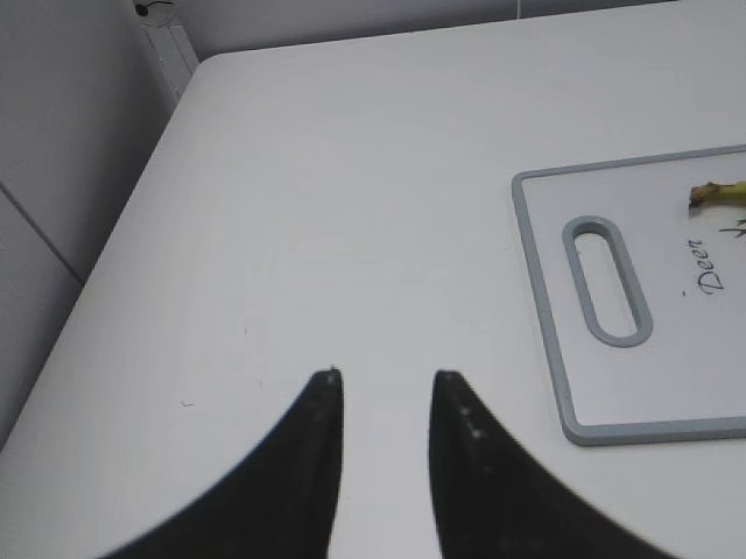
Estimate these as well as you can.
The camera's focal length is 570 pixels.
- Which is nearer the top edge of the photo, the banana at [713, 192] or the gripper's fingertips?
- the banana at [713, 192]
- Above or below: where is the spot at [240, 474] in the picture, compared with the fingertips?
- below
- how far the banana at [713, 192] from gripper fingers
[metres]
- 0.383 metres
